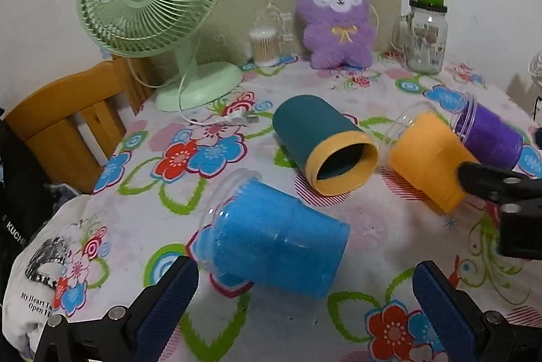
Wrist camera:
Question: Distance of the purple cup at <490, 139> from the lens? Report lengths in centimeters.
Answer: about 21.0 centimeters

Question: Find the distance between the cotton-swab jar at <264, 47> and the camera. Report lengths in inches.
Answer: about 17.7 inches

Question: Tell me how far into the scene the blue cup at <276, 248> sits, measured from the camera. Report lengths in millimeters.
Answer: about 143 millimeters

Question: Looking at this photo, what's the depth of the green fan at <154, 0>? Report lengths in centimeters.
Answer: about 22.4 centimeters

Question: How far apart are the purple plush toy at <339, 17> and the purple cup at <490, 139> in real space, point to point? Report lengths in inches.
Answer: about 12.8 inches

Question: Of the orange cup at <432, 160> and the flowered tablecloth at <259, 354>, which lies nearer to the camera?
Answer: the flowered tablecloth

